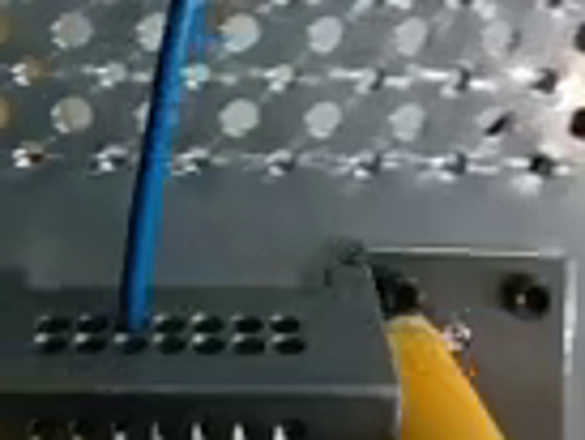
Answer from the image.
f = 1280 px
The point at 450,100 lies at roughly 305 millimetres from the camera.
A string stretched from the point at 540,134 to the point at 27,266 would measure 125 millimetres.
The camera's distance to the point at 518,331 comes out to 310 millimetres.
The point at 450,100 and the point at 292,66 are 38 millimetres apart.
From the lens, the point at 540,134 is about 308 millimetres away.
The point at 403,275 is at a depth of 305 millimetres.
